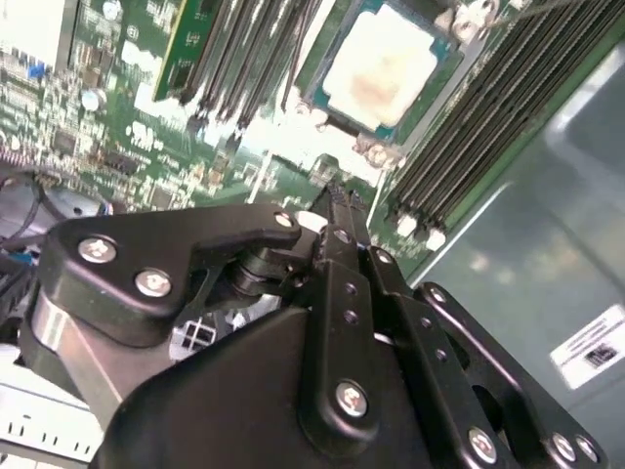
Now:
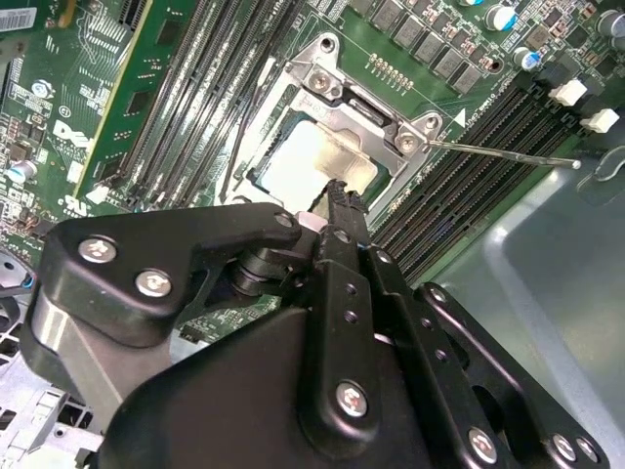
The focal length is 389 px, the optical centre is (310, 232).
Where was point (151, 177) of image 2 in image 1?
[216, 92]
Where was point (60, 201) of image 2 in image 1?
[127, 130]
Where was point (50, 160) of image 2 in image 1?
[119, 86]
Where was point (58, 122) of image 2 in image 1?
[126, 44]
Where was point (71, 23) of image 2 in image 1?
out of view
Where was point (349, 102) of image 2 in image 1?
out of view
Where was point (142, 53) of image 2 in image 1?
out of view
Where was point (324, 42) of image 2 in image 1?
out of view
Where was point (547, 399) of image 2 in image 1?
on the gripper
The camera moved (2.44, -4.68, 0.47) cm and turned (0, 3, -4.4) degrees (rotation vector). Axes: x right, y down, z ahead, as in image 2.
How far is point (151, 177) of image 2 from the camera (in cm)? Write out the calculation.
Match in image 1: (216, 92)
Lens distortion: small
Without the rotation = (216, 92) rotated by (0, -3, 4.4) degrees = (205, 82)
Shift in y = 82 - 177 = -95 px
Pixels from centre = 82 - 232 = -150 px
Depth = (focal length * move down - pixels from centre * move ahead) / shift = (389 * (-4.68) - (-150) * 0.47) / (-95) = (-1820.52 - (-70.5)) / (-95) = -1750.02 / (-95) = 18.4 cm
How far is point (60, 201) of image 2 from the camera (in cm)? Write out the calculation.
Match in image 1: (127, 130)
Lens distortion: small
Without the rotation = (127, 130) rotated by (0, -3, 4.4) degrees = (110, 112)
Shift in y = 112 - 201 = -89 px
Pixels from centre = 112 - 232 = -120 px
Depth = (focal length * move down - pixels from centre * move ahead) / shift = (389 * (-4.68) - (-120) * 0.47) / (-89) = (-1820.52 - (-56.4)) / (-89) = -1764.12 / (-89) = 19.8 cm
